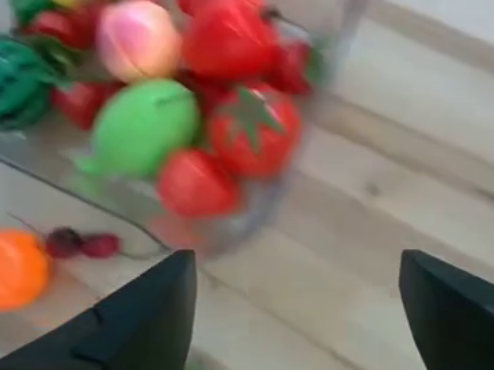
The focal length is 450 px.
the green fruit near (148, 121) left-right relation to gripper	Left
the red cherry near (102, 244) left/right from fingers	Left: 118 millimetres
